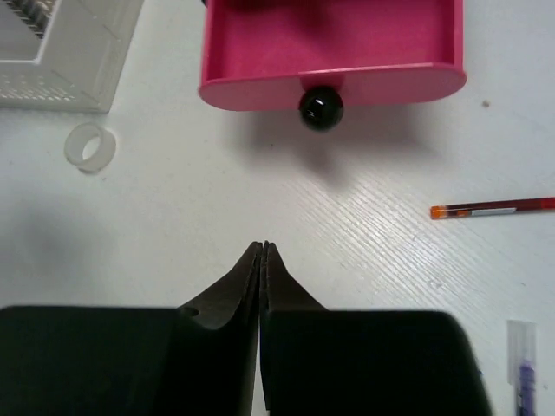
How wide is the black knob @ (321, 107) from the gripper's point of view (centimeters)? About 3cm.
